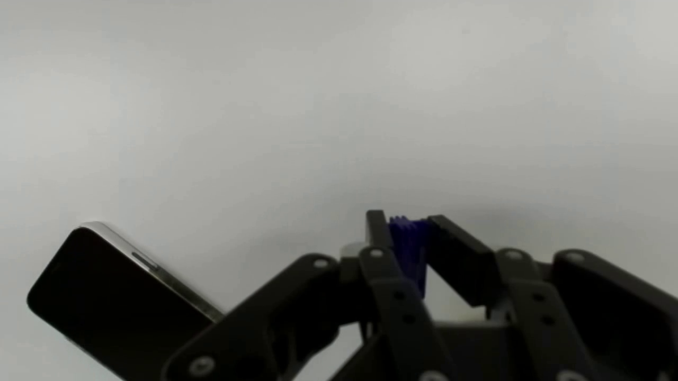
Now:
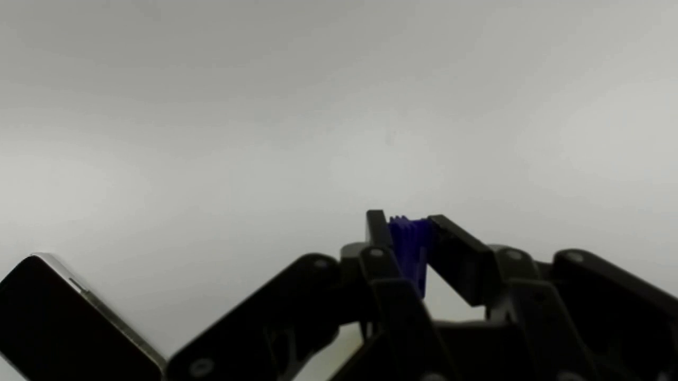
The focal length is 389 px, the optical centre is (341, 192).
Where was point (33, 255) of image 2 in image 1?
[82, 227]
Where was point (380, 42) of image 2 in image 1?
out of view
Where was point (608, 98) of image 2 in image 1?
out of view
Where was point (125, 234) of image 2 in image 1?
[191, 194]
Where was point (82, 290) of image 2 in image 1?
[151, 267]
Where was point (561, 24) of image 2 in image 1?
out of view
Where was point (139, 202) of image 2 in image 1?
[202, 152]
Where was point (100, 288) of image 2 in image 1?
[171, 262]
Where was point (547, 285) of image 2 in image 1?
on the gripper
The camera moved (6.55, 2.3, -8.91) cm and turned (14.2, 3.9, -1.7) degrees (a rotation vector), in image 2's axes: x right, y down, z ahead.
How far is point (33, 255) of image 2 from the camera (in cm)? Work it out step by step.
Same point in image 1: (82, 227)
Lens distortion: small
Corrected for the turn = (82, 227) rotated by (-14.2, -3.9, 1.7) degrees = (23, 324)
Parallax in y = 324 - 255 = 69 px
Pixels from centre = 324 - 192 = 132 px
Depth = (focal length * move down - pixels from centre * move ahead) / parallax = (389 * 2.3 - 132 * (-8.91)) / 69 = (894.7 - (-1176.12)) / 69 = 2070.82 / 69 = 30.0 cm
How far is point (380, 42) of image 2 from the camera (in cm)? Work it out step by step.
Same point in image 1: out of view, so can't triangulate
Estimated depth: about 34.6 cm
